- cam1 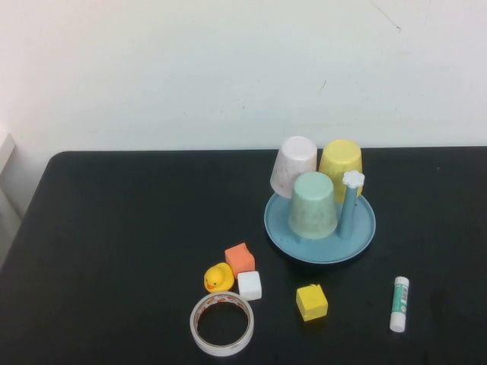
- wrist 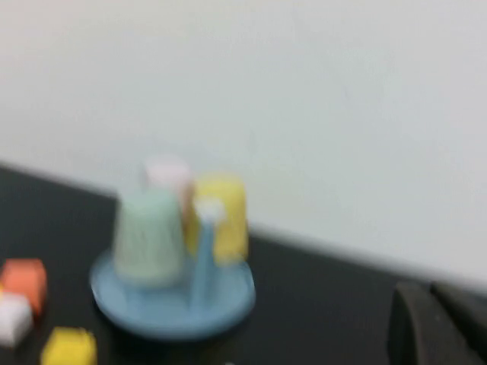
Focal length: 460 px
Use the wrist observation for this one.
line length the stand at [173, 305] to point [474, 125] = 0.362 m
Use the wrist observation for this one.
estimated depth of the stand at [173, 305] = 0.460 m
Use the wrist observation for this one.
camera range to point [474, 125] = 0.485 m
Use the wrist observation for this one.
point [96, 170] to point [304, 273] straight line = 0.366 m
